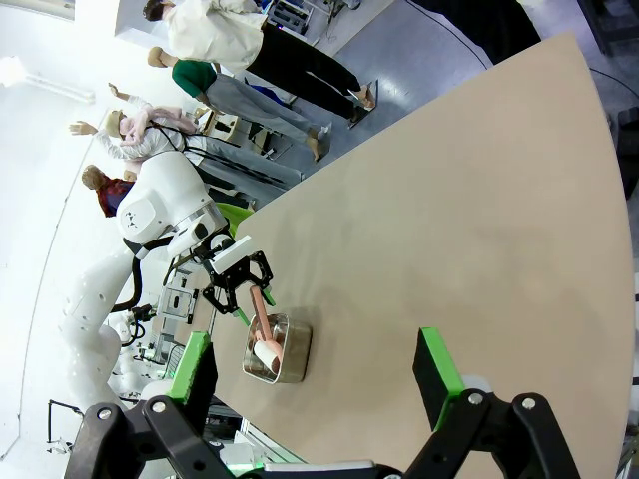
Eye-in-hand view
How far does the camera sit from pixel x=503, y=249? I need it in inches. Just the number.
14
What's the depth to pixel x=329, y=397? I need it in inches. Just the number.
21
What's the distance from my viewpoint to pixel x=632, y=287? I need it in inches. Just the number.
9
How far from the camera would you say pixel x=420, y=67 is? I need it in inches. Just the number.
82
